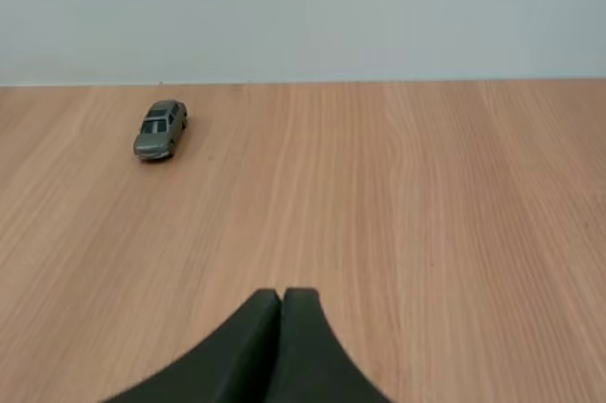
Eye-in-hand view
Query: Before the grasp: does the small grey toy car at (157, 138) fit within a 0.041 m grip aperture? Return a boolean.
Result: true
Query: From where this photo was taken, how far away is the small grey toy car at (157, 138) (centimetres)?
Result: Looks like 38.5 cm.
